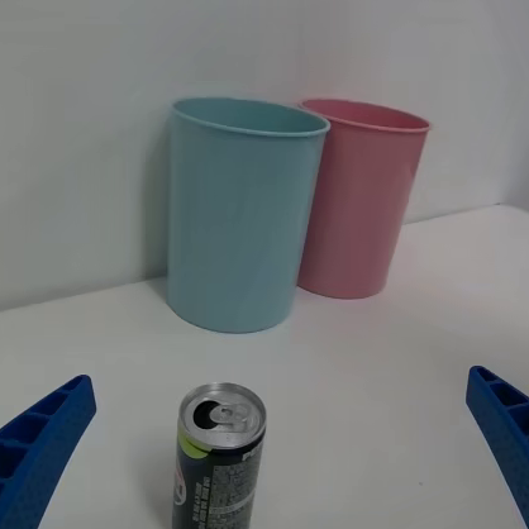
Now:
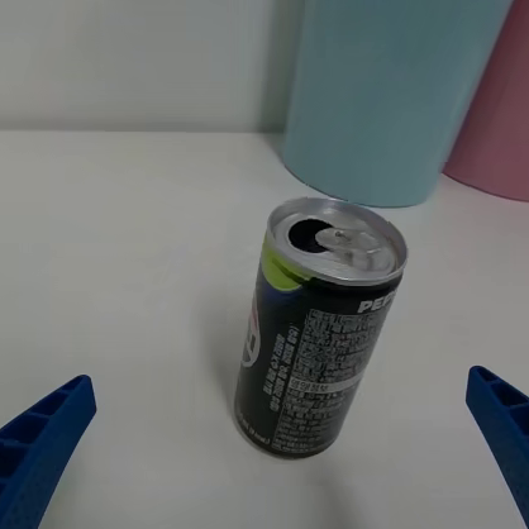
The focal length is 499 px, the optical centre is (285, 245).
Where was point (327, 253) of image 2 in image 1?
[218, 427]
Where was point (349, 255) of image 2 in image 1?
[232, 424]
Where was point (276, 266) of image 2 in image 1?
[189, 443]
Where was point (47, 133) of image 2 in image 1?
out of view
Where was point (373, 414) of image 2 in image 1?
[269, 509]
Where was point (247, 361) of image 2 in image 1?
[178, 501]
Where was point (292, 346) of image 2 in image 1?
[207, 488]
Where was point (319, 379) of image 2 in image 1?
[227, 503]
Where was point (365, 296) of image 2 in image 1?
[245, 450]
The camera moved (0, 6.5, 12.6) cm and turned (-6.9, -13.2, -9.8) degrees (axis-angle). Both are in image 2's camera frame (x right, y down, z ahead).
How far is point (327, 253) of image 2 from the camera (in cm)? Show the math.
Same point in image 1: (218, 427)
Lens distortion: small
Corrected for the turn = (218, 427) rotated by (6.9, 13.2, 9.8) degrees = (310, 356)
Shift in y = 356 − 253 = 103 px
Pixels from centre = 356 − 245 = 111 px
Depth = (focal length × move down − pixels from centre × move ahead) ÷ shift = (499 × 6.5 − 111 × 12.6) ÷ 103 = (3243.5 − 1398.6) ÷ 103 = 1844.9 ÷ 103 = 17.9 cm
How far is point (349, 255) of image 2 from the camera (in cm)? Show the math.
Same point in image 1: (232, 424)
Lens distortion: small
Corrected for the turn = (232, 424) rotated by (6.9, 13.2, 9.8) degrees = (323, 357)
Shift in y = 357 − 255 = 102 px
Pixels from centre = 357 − 245 = 112 px
Depth = (focal length × move down − pixels from centre × move ahead) ÷ shift = (499 × 6.5 − 112 × 12.6) ÷ 102 = (3243.5 − 1411.2) ÷ 102 = 1832.3 ÷ 102 = 18.0 cm
